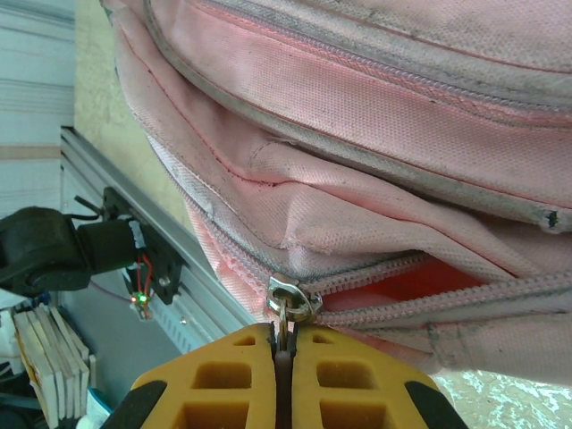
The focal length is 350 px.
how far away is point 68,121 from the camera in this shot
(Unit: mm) Around 625 millimetres.
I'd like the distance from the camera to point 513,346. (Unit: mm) 93 millimetres.
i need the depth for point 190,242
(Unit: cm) The depth is 37.7 centimetres.
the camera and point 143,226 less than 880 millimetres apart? Yes.
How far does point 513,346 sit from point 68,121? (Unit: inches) They're about 28.5 inches apart.
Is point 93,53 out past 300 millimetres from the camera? Yes.
